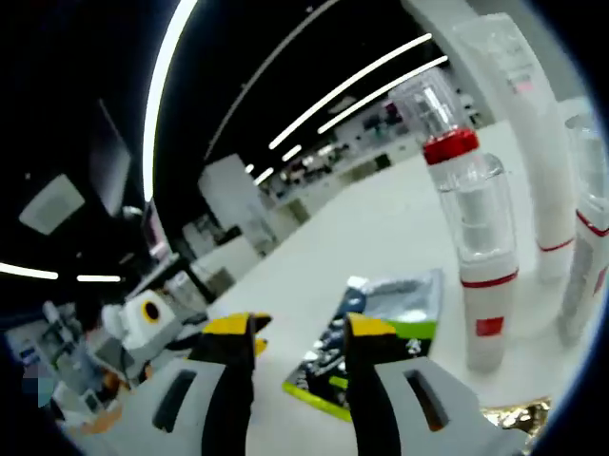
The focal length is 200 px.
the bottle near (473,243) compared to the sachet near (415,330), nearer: The bottle.
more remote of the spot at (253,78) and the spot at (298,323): The spot at (253,78).
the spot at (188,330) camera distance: 19.5 centimeters.
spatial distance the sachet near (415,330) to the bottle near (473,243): 11.4 centimeters.
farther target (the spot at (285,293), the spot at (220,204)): The spot at (220,204).
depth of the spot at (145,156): 225.3 centimeters.
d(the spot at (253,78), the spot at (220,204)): 274.2 centimeters.
